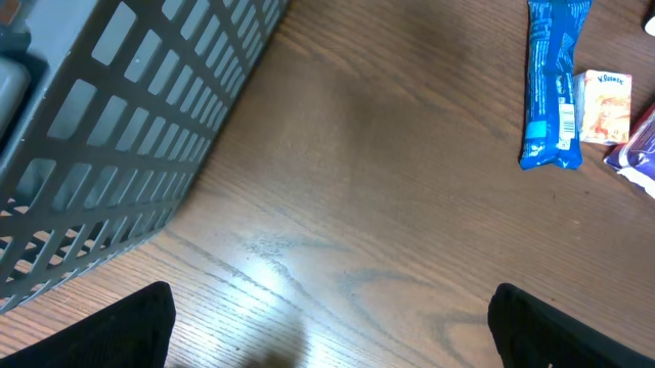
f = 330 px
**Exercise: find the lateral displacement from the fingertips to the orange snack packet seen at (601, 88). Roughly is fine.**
Right 29 centimetres.

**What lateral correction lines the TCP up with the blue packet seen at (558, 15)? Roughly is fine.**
Right 25 centimetres.

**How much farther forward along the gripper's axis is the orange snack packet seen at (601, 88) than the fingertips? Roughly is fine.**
29 centimetres.

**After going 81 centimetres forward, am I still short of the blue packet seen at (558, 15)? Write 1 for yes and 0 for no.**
0

